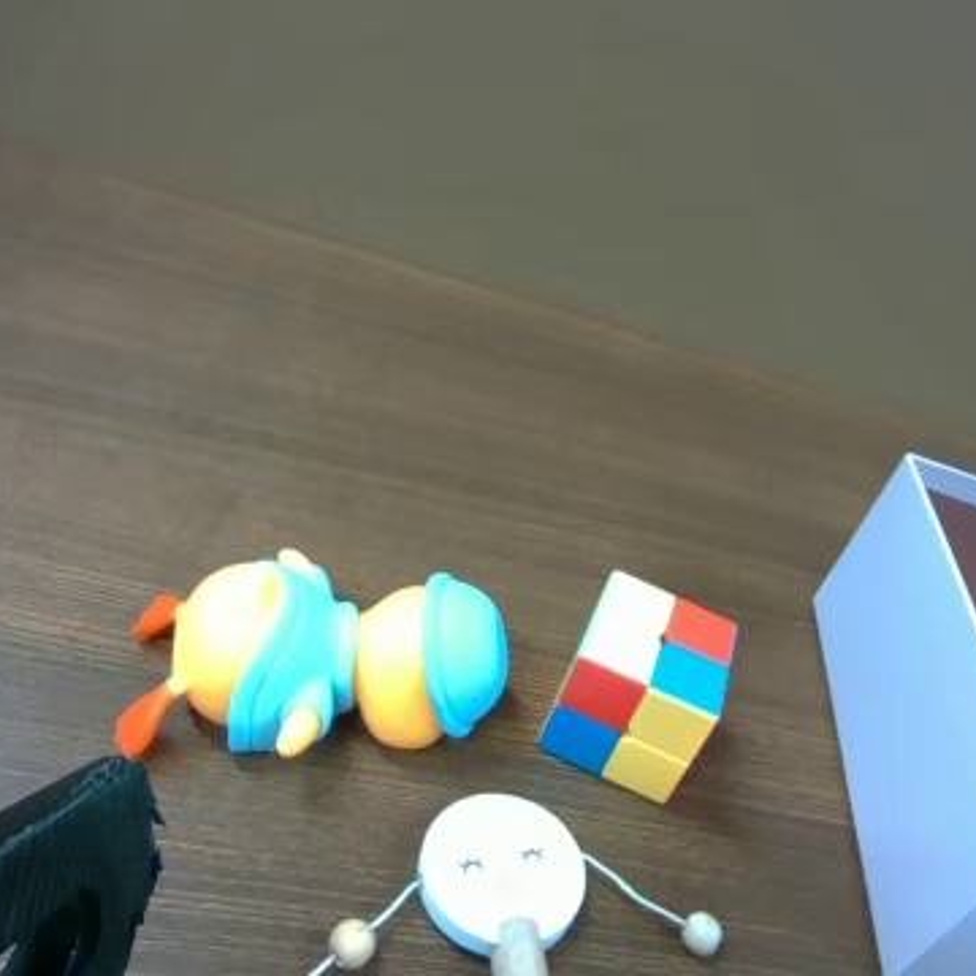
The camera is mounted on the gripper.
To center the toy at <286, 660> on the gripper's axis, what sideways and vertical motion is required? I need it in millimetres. 86 millimeters left, 87 millimeters down
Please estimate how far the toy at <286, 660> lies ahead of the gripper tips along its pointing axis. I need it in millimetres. 139 millimeters
